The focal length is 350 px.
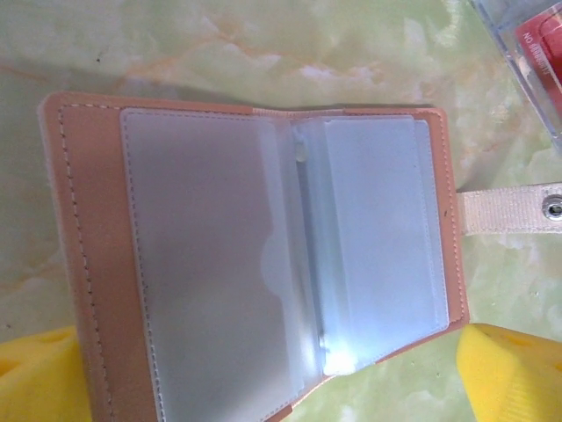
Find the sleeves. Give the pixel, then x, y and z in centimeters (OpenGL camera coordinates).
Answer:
[211, 256], at (-2.2, -1.4, -11.0)

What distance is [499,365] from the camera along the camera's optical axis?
74 mm

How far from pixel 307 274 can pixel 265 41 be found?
0.09 meters

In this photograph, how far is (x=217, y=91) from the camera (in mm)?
119

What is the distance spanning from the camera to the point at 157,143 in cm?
10.4

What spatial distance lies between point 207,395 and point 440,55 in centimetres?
17.6

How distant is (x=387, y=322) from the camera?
0.458 feet

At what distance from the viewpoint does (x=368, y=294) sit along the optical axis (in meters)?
0.14

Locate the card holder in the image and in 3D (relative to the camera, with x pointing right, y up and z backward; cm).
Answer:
(263, 256), at (-0.6, -1.6, -11.9)

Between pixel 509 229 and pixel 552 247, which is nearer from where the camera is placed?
pixel 509 229

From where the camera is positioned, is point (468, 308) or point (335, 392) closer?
point (335, 392)

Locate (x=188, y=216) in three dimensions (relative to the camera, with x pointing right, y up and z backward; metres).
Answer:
(-0.029, -0.002, -0.107)

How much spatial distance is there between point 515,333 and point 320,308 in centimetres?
6.5

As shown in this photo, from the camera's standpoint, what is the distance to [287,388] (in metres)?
0.12

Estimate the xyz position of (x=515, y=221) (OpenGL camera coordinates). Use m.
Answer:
(0.105, -0.005, -0.153)

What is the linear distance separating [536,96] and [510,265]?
99 mm

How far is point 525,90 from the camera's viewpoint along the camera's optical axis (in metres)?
0.20

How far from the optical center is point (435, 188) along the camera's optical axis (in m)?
0.16

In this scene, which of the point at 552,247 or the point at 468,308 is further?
the point at 552,247
